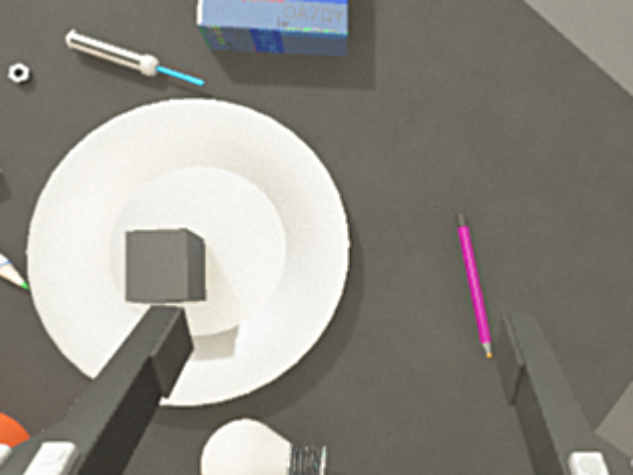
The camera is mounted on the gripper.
Q: What's the depth to the block at 164,266?
A: 75 millimetres B: 343 millimetres C: 160 millimetres D: 734 millimetres
A: B
Q: What's the distance to the screwdriver at 120,56 from the camera position?
A: 816 millimetres B: 410 millimetres
A: B
Q: Which is at a greater distance from the camera, the pen at 474,282 or the bulb at 254,462?
A: the bulb B: the pen
A: B
